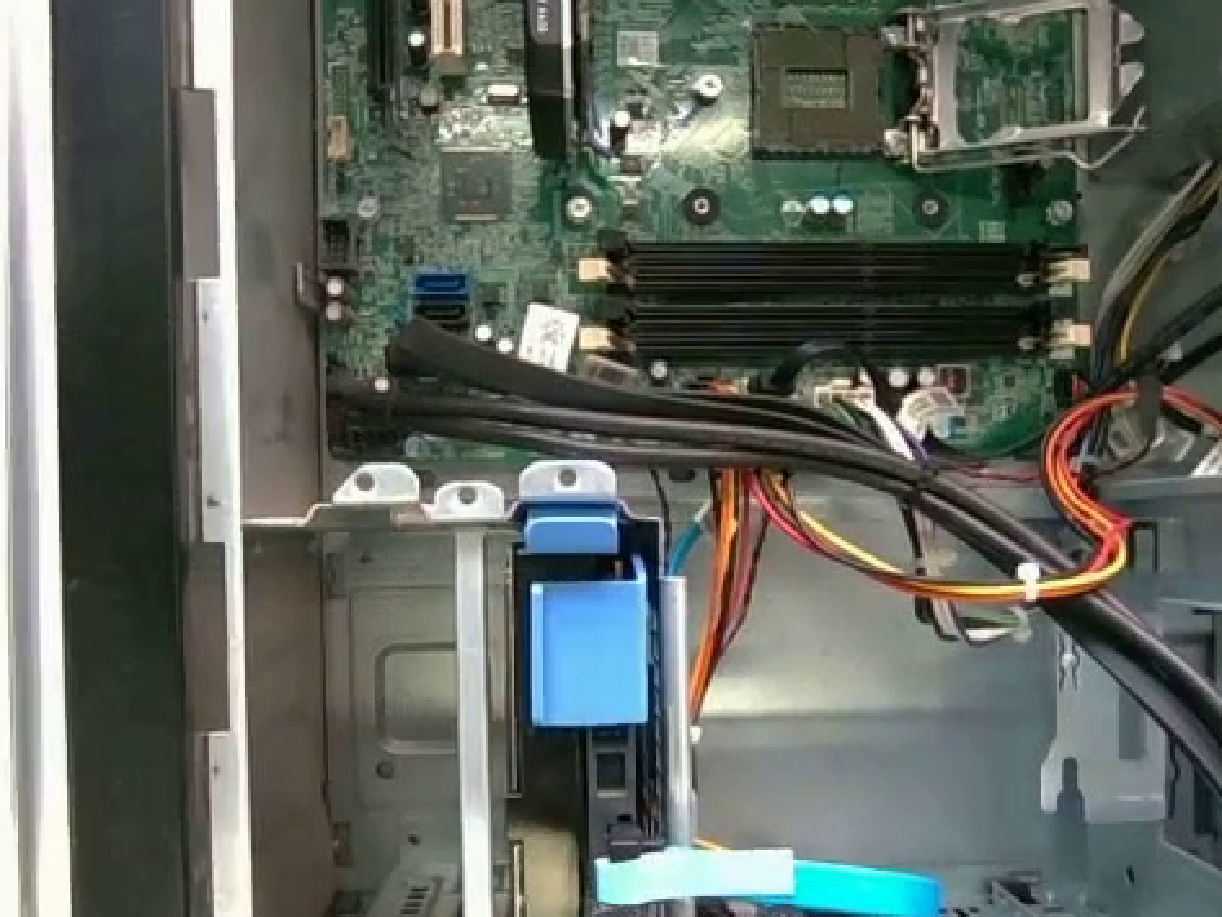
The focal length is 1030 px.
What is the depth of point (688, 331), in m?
0.321
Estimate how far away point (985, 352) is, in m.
0.328
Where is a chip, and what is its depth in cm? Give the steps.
Location: (820, 107)
Endpoints: (818, 29), (818, 156)
Apparent span = 156 - 29 = 127 px
Physical span ≈ 4.1 cm
Depth = focal length · physical span / apparent span = 1030 · 4.1 / 127 = 33.3 cm
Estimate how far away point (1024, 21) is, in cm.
32.6
